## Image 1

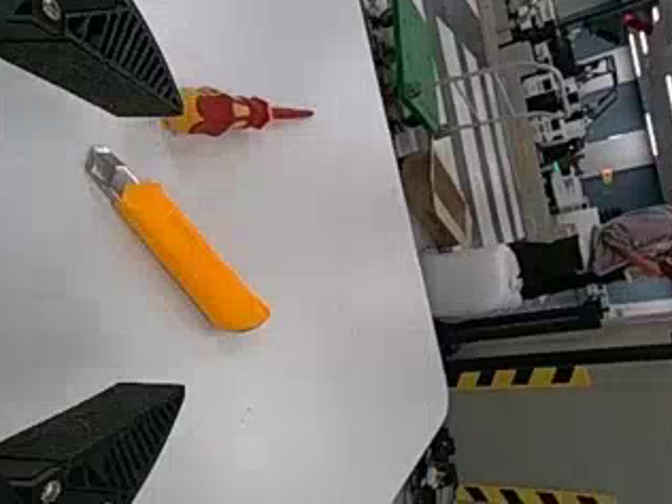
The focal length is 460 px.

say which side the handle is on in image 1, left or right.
left

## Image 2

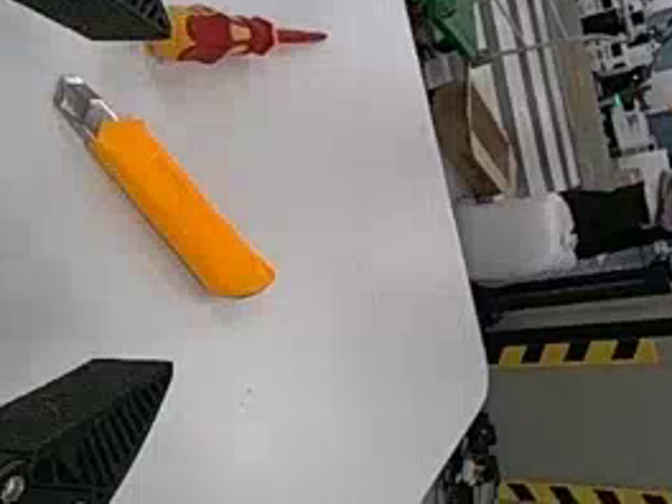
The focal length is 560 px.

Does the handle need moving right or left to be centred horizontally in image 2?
right

